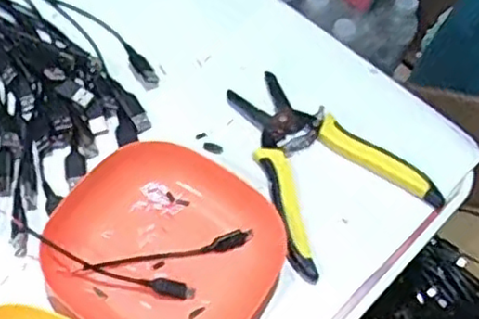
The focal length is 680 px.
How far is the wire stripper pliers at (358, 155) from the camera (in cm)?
49.2
